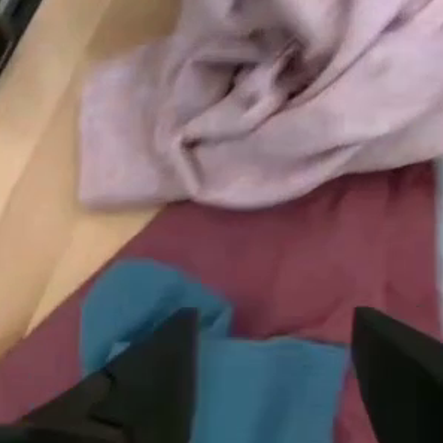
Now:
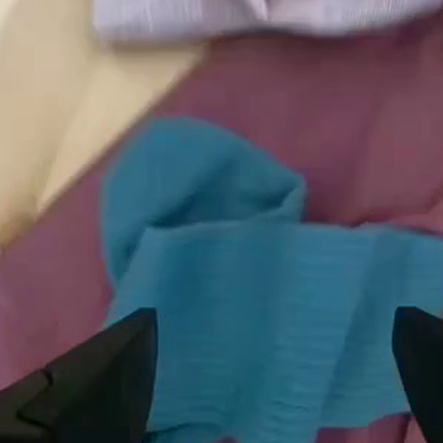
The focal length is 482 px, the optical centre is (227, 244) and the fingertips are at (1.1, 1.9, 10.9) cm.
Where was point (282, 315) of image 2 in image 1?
[216, 408]
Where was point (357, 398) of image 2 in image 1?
out of view
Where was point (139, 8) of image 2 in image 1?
[113, 182]
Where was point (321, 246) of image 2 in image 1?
[239, 355]
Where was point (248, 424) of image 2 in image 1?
out of view
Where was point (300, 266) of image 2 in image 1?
[229, 369]
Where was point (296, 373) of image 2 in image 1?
out of view
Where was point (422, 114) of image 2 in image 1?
[312, 257]
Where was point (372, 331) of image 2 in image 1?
[284, 418]
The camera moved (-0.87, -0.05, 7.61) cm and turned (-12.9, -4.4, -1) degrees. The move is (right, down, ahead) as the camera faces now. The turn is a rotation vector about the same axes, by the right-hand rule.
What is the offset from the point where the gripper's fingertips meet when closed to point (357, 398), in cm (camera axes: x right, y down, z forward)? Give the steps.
In image 1: out of view, so can't triangulate
Estimated depth ≈ 18.5 cm
Right of the camera = (x - centre x) * depth / focal length = (357 - 227) * 18.5 / 482 = 5.0 cm
Down from the camera = (y - centre y) * depth / focal length = (398 - 244) * 18.5 / 482 = 5.9 cm
From the fingertips = (right, down, depth) - fingertips = (5.0, 5.9, 18.5) - (1.1, 1.9, 10.9) = (3.9, 4.0, 7.6) cm
Between the fingers? no
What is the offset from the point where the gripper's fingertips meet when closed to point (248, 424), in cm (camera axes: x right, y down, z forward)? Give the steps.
In image 1: out of view, so can't triangulate
Estimated depth ≈ 17.1 cm
Right of the camera = (x - centre x) * depth / focal length = (248 - 227) * 17.1 / 482 = 0.7 cm
Down from the camera = (y - centre y) * depth / focal length = (424 - 244) * 17.1 / 482 = 6.4 cm
From the fingertips = (right, down, depth) - fingertips = (0.7, 6.4, 17.1) - (1.1, 1.9, 10.9) = (-0.4, 4.5, 6.2) cm
Between the fingers? no
